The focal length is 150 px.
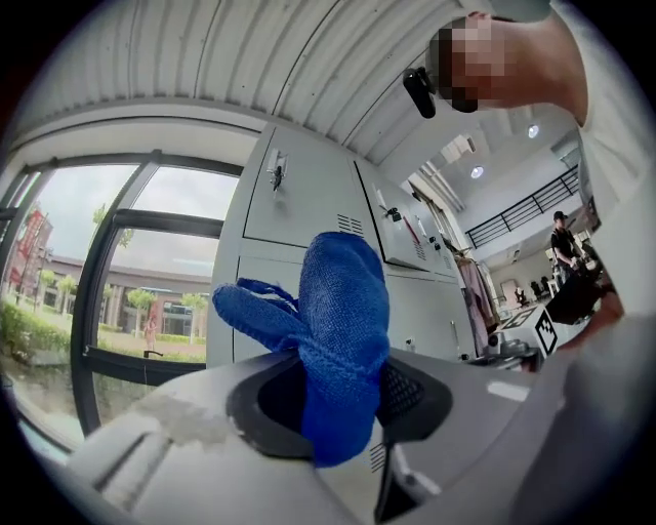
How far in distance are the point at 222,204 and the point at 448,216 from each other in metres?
5.887

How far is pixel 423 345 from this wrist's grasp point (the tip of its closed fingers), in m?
0.327

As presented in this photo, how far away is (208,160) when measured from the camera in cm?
106.6

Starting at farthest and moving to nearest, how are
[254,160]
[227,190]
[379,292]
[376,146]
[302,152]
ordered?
[376,146], [227,190], [302,152], [254,160], [379,292]

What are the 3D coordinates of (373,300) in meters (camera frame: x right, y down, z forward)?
(0.027, 0.022, 0.092)

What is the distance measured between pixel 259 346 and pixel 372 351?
0.485 feet

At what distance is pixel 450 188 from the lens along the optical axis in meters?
3.659

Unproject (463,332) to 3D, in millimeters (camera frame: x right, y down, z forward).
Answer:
(526, 267, 469)

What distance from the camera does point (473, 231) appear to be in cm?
387.5

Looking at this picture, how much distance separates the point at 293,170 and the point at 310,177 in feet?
0.137

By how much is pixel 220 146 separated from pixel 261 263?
5.080 ft

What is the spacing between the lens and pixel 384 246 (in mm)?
355

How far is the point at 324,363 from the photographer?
7.6 centimetres

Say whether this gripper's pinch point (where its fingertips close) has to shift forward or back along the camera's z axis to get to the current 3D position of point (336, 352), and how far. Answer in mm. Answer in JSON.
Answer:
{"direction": "back", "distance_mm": 33}

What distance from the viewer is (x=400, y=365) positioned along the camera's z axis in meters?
0.069

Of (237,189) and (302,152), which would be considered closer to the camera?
(237,189)

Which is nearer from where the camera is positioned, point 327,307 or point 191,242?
point 327,307

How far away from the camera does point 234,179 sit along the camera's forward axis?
3.992ft

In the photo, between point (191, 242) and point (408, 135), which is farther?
point (408, 135)

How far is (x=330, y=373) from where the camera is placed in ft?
0.242

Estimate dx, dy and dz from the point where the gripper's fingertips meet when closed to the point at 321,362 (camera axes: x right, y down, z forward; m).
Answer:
(-0.013, 0.000, -0.033)

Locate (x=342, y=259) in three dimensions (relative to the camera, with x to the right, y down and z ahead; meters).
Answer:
(0.008, -0.003, 0.101)

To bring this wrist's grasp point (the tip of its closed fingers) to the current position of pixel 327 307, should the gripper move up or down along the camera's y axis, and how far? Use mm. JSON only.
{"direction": "up", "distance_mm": 29}

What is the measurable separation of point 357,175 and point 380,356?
527mm

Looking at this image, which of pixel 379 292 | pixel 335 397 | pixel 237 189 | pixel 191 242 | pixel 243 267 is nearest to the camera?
pixel 335 397

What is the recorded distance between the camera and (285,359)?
0.255 ft

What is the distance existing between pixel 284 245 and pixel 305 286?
0.502 ft
